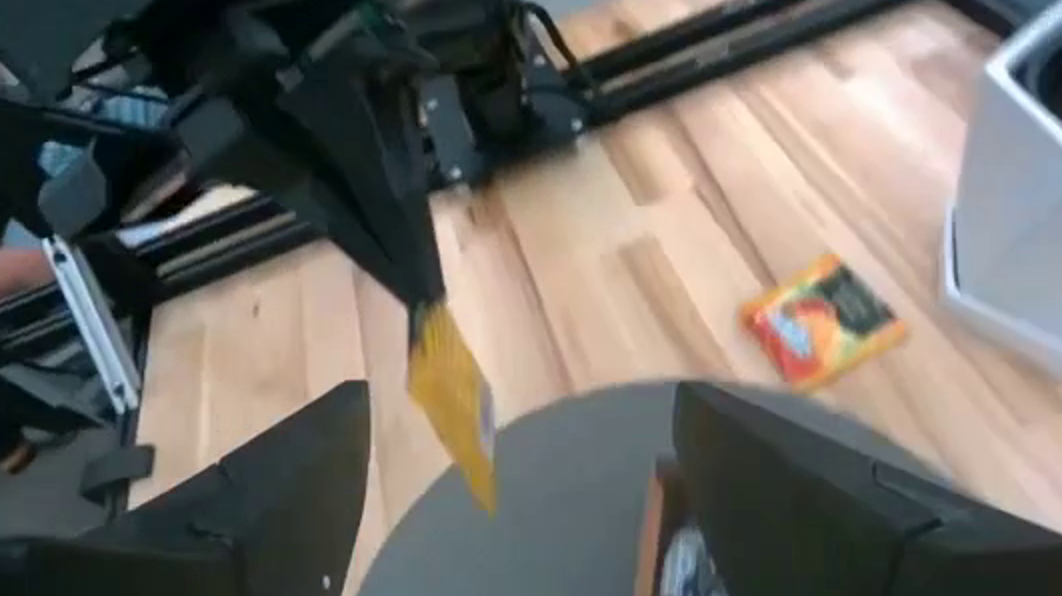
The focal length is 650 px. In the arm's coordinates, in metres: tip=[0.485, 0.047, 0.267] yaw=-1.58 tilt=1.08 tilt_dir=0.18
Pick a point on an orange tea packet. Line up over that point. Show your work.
Orange tea packet: at (455, 405)
Where the gripper would land: below the picture
Error right in the picture ~ -0.035 m
Error up in the picture ~ 0.040 m
Picture right, in the arm's axes = (cos(yaw), sin(yaw)) = (cos(-1.58), sin(-1.58)) = (-0.009, -1.000)
Picture up, in the arm's axes = (-sin(yaw), cos(yaw)) = (1.000, -0.009)
Move = error right * picture right + error up * picture up = -0.035 * (-0.009, -1.000) + 0.040 * (1.000, -0.009) = (0.040, 0.035) m
Target = tip + move = (0.485, 0.047) + (0.040, 0.035) = (0.525, 0.082) m
Distance to move = sqrt(0.040**2 + 0.035**2) = 0.053 m
Lined up before moving (within 0.02 m)? 0.053 >= 0.02, so no
